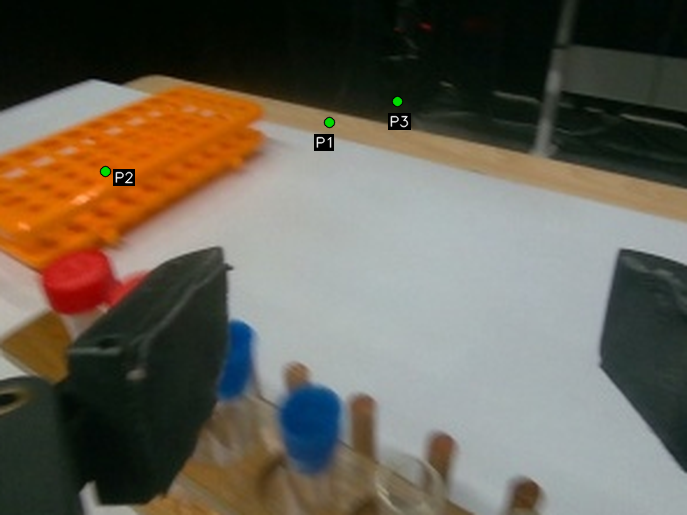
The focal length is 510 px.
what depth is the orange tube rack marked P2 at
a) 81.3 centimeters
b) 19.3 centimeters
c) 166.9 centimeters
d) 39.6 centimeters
d) 39.6 centimeters
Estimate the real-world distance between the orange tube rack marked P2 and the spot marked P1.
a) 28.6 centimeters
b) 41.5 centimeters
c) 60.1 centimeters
a) 28.6 centimeters
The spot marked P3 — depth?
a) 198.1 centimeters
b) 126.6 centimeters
a) 198.1 centimeters
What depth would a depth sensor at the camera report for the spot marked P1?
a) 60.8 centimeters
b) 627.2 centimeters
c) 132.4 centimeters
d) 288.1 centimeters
a) 60.8 centimeters
